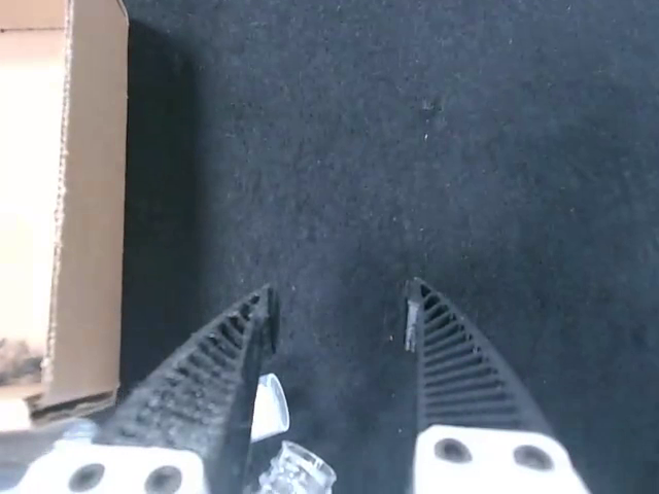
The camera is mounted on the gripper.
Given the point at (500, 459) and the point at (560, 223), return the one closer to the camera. the point at (500, 459)
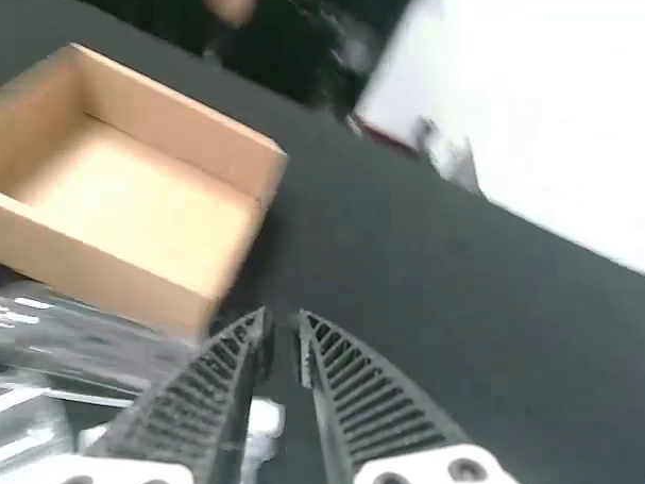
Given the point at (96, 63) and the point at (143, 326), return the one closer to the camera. the point at (143, 326)
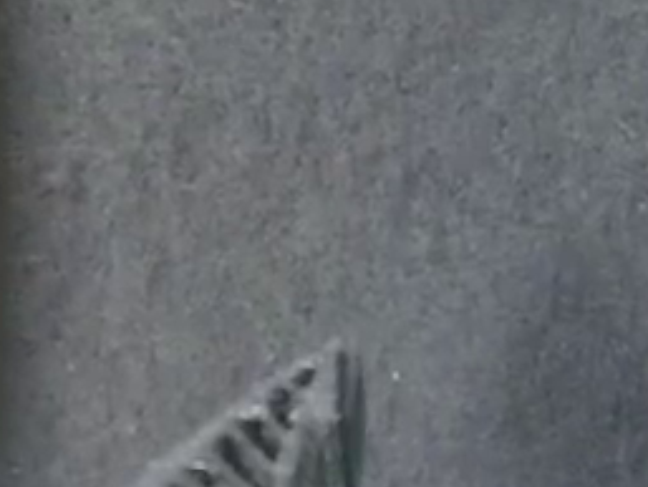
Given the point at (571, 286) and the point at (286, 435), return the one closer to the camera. the point at (286, 435)
